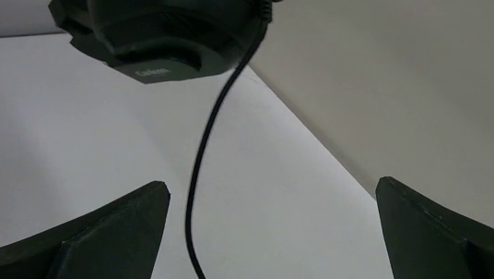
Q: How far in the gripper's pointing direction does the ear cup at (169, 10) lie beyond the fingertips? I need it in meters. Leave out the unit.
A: 0.061
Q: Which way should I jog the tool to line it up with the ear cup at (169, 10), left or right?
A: left
